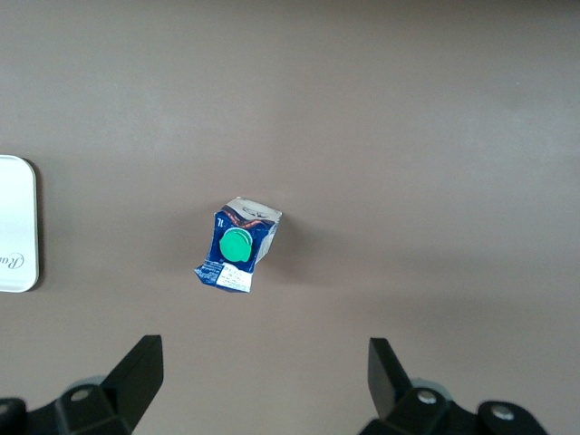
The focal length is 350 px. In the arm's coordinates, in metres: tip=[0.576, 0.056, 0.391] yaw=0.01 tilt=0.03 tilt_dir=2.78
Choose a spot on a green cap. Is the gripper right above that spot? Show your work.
Green cap: pixel (236, 240)
Spot straight below the gripper: (291, 231)
Offset right in the image ≈ -0.049 m
Offset up in the image ≈ 0.017 m (measured parallel to the ground, though from here the point appears below the landing spot)
Image right, in the arm's axes = (cos(yaw), sin(yaw)) = (cos(0.01), sin(0.01)) = (1.000, 0.010)
Image up, in the arm's axes = (-sin(yaw), cos(yaw)) = (-0.010, 1.000)
Move = offset right * image right + offset up * image up = -0.049 * (1.000, 0.010) + 0.017 * (-0.010, 1.000) = (-0.049, 0.017) m
Goal = tip + move = (0.576, 0.056) + (-0.049, 0.017) = (0.527, 0.073) m
Distance to move = sqrt((-0.049)^2 + 0.017^2) = 0.052 m
Lined up (within 0.02 m)? 0.052 >= 0.02, so no
